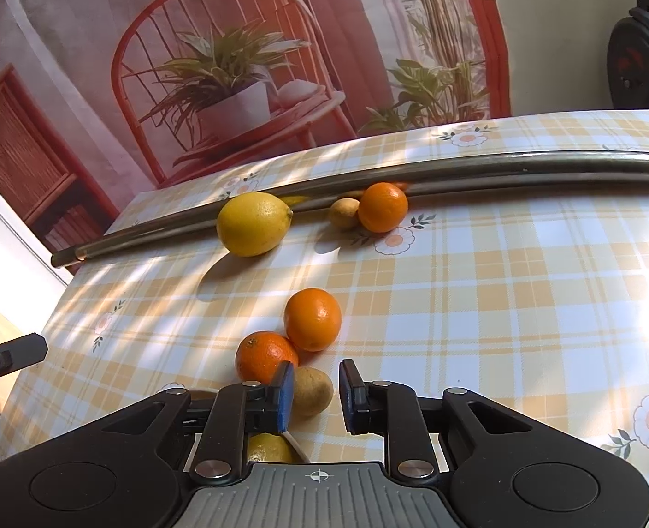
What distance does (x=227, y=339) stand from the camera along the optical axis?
0.241m

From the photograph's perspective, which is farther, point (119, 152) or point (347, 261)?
point (119, 152)

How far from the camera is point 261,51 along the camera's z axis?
538mm

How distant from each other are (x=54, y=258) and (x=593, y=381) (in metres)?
0.748

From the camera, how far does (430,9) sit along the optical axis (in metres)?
0.573

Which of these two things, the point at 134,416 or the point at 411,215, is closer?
the point at 134,416

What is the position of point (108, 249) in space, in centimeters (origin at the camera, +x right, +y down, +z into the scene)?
(-30.7, -2.6, 42.2)

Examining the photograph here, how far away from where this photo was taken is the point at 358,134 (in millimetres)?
717

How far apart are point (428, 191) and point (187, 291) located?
0.225 metres

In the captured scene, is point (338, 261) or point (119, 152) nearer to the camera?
point (338, 261)

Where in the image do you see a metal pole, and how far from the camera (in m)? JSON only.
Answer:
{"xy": [516, 172], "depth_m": 0.227}

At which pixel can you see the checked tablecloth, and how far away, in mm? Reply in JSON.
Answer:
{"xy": [516, 311], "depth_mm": 175}

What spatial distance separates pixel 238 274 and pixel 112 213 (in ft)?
1.610

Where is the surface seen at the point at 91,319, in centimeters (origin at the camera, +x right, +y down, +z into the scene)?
(-27.8, 6.1, 33.8)

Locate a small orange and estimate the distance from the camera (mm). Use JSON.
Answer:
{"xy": [383, 207], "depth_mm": 244}

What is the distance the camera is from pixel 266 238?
10.62 inches

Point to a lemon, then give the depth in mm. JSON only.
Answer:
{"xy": [254, 223], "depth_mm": 264}

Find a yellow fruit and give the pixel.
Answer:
(269, 448)

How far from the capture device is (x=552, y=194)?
8.72 inches

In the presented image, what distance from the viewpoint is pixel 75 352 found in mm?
305

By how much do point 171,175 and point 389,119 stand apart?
48.4 cm

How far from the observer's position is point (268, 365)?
0.592ft

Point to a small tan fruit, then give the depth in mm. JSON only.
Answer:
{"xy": [344, 213], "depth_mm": 262}
